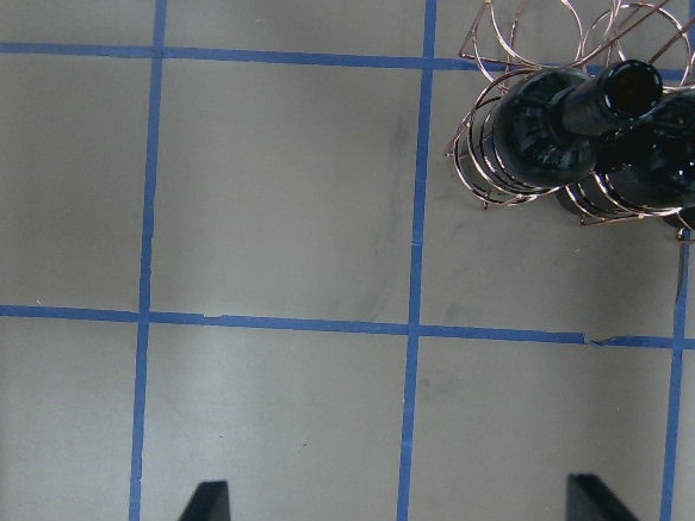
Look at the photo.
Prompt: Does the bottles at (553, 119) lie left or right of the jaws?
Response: right

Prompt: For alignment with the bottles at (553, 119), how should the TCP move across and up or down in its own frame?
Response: 9.8 cm right, 13.6 cm up

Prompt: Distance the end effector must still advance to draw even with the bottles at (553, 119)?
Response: 15.5 cm

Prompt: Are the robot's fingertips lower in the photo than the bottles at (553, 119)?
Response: yes

